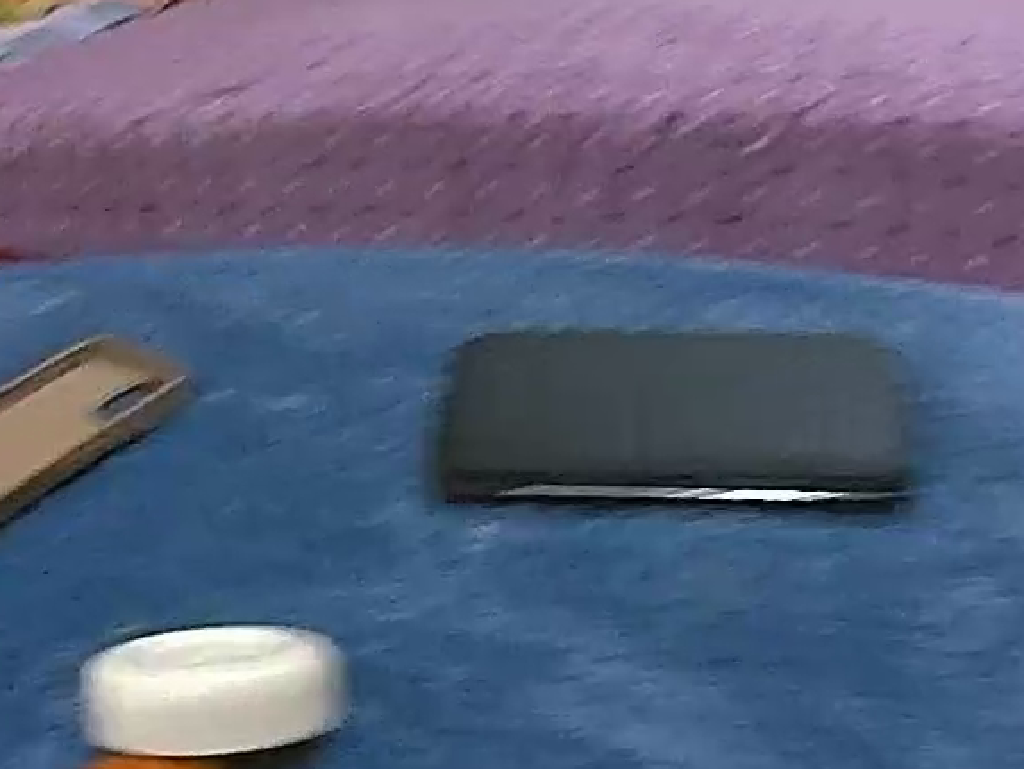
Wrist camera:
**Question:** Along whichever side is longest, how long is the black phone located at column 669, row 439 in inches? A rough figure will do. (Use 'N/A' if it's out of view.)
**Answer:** 6

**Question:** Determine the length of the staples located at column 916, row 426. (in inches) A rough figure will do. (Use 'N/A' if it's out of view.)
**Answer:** N/A

